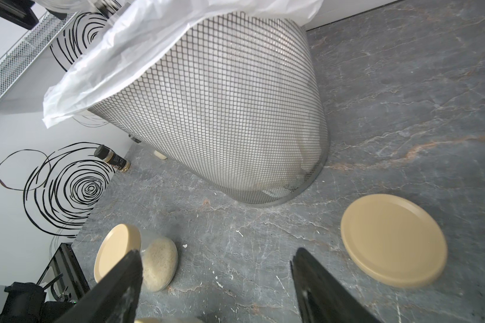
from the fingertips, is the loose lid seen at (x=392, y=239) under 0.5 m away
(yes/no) Yes
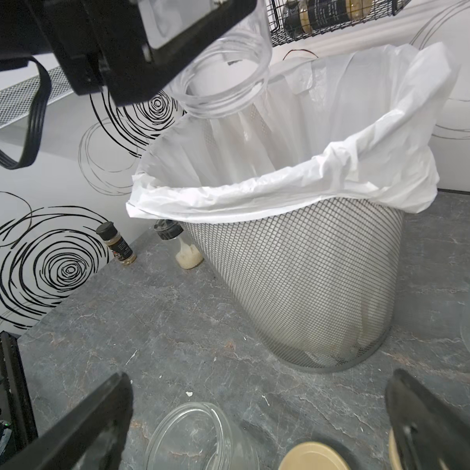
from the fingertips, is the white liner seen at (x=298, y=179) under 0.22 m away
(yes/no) Yes
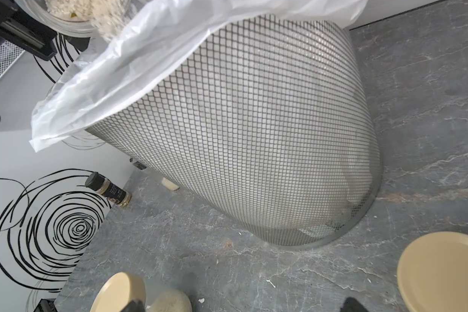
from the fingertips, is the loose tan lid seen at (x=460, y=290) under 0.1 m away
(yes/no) No
